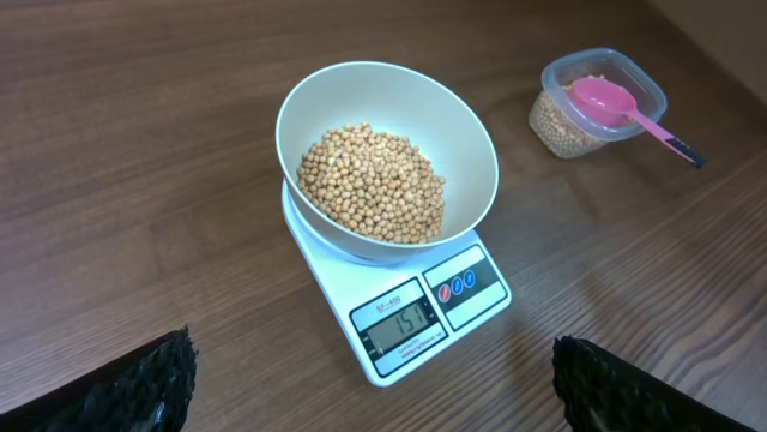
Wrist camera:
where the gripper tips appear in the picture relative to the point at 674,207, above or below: below
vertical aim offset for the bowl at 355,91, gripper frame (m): up 0.02
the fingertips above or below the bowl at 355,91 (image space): below
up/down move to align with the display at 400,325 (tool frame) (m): down 0.14
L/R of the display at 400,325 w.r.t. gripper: right
